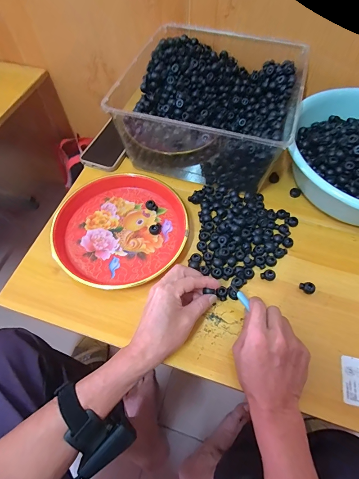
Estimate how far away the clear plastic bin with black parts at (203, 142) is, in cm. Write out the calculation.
Edge pixels: (103, 98), (296, 126)
True span ≈ 37.5 cm
Span in pixels = √((296 − 103)² + (126 − 98)²) = 195 px
Focal length ≈ 290 px
Distance from the camera = focal length × true span ÷ span in pixels = 290 × 37.5 ÷ 195 = 55.8 cm
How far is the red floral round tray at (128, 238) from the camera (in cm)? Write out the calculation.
Edge pixels: (50, 232), (189, 231)
True span ≈ 22.9 cm
Span in pixels = √((189 − 50)² + (232 − 231)²) = 139 px
Distance from the camera = focal length × true span ÷ span in pixels = 290 × 22.9 ÷ 139 = 47.8 cm
